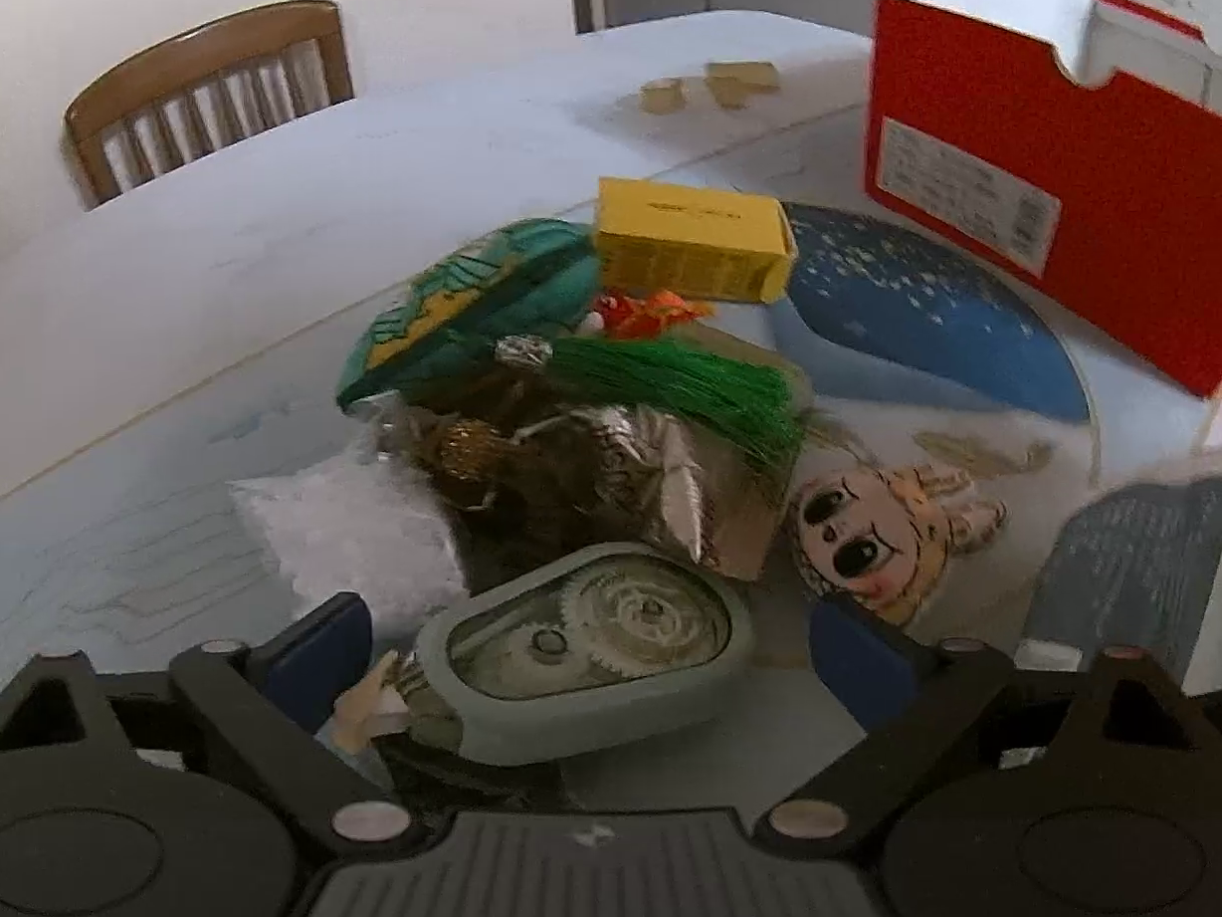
A tray lid slides in from the camera's right side. Which is hidden last: the doll-face charm at column 879, row 532 or the green tassel at column 680, row 381? Answer: the green tassel
If crop_x is updated from the green tassel at column 680, row 381's center x to the doll-face charm at column 879, row 532's center x, does the crop move toward the right or left? Answer: right
Working up from the photo's lower edge, would the grey correction-tape dispenser at column 599, row 645 be met later than the green tassel at column 680, row 381? Answer: no
